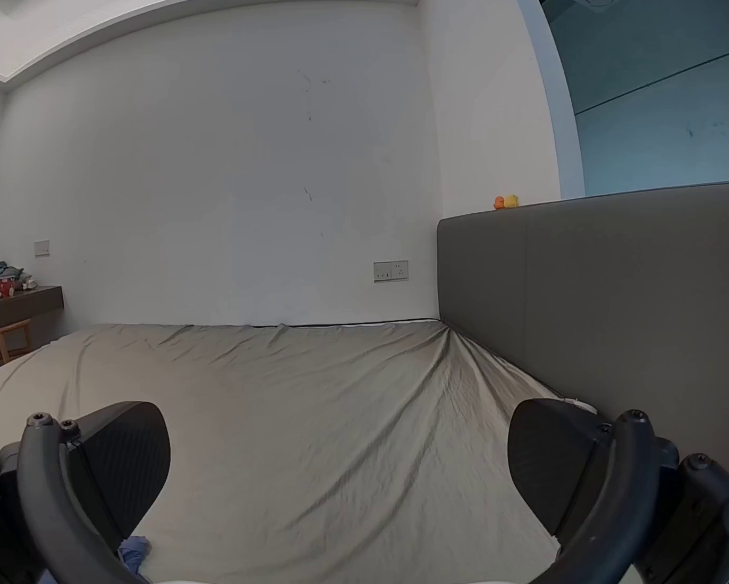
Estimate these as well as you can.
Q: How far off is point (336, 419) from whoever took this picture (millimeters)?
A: It's 693 mm away.
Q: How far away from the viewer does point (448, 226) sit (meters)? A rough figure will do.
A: It's 1.31 m away.
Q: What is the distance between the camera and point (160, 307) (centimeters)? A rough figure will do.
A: Maybe 135 cm.
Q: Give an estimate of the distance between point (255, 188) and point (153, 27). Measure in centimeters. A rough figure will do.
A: Approximately 136 cm.
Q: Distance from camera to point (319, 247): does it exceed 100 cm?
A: Yes.
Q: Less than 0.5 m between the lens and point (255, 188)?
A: No.
